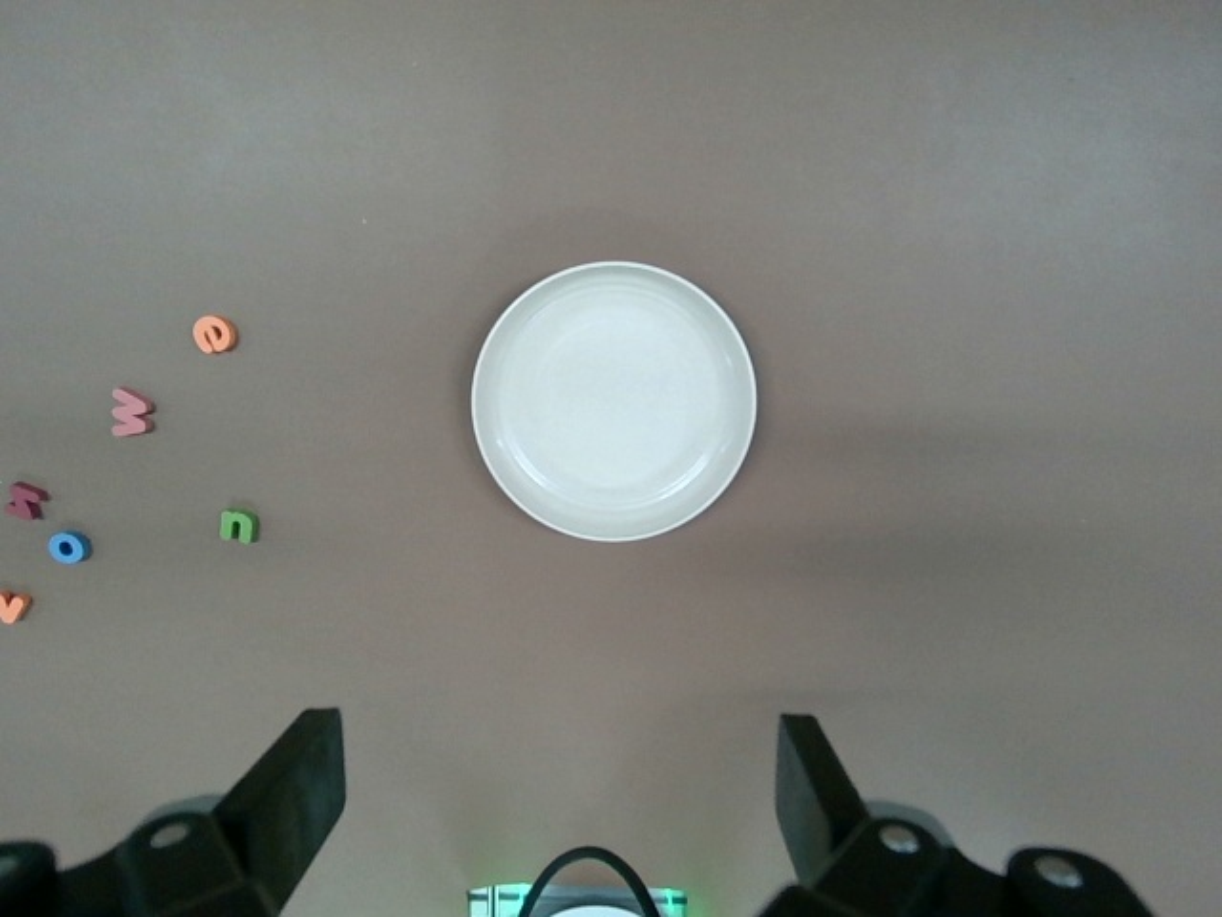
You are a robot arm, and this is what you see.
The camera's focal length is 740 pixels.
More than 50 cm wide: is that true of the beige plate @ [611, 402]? no
